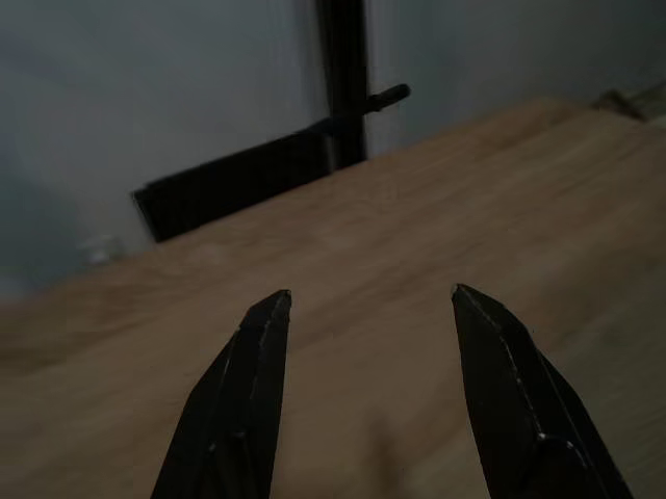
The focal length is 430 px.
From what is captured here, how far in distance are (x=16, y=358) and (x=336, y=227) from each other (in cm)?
22.9

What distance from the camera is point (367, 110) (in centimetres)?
78.6

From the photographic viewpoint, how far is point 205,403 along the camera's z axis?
7.1cm

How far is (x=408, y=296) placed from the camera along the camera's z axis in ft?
0.910

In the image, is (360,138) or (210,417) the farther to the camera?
(360,138)

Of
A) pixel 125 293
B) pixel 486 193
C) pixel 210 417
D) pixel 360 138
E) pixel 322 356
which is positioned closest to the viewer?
pixel 210 417

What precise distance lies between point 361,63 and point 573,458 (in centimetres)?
75.8

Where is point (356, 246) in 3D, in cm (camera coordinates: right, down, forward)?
(1.4, -0.1, 32.0)

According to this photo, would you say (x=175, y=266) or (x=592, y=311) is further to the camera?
(x=175, y=266)

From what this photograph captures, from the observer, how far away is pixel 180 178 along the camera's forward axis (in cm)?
83.2

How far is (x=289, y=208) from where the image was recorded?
362 millimetres

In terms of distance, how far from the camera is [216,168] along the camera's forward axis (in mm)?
852

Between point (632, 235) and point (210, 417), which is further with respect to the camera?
point (632, 235)

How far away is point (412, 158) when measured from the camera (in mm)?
413

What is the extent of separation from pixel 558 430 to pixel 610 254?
27.8 centimetres

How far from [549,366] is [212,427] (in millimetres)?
59

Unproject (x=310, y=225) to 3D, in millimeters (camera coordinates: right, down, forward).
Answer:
(-21, -19, 343)

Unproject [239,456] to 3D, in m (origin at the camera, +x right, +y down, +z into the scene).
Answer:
(-0.015, 0.033, 0.067)

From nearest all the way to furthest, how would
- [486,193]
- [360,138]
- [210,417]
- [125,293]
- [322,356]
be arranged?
[210,417], [322,356], [125,293], [486,193], [360,138]

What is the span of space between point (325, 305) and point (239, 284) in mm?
65

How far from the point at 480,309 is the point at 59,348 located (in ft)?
0.893

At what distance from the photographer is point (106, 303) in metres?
0.292

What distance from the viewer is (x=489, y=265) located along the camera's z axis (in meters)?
0.294
